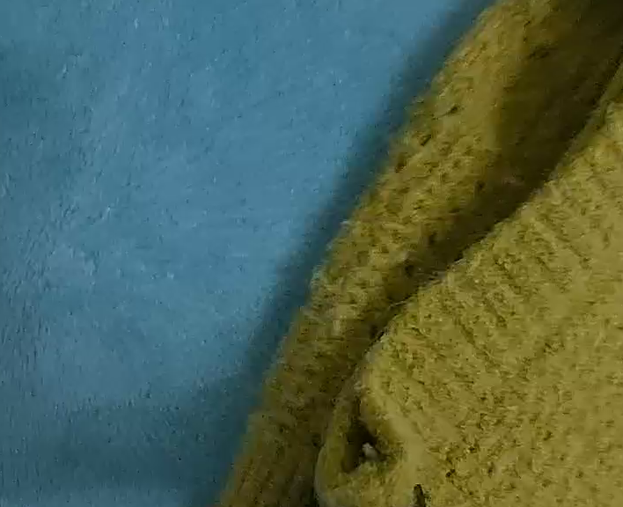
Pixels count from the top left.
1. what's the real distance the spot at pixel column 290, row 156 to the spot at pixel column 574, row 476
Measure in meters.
0.125 m
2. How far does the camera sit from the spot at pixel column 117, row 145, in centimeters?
11.7 cm
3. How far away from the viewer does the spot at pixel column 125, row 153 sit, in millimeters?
118 mm
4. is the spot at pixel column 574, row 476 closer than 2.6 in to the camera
Nope
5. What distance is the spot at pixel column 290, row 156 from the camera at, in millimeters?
131 mm
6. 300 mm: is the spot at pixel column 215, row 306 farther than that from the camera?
Nope
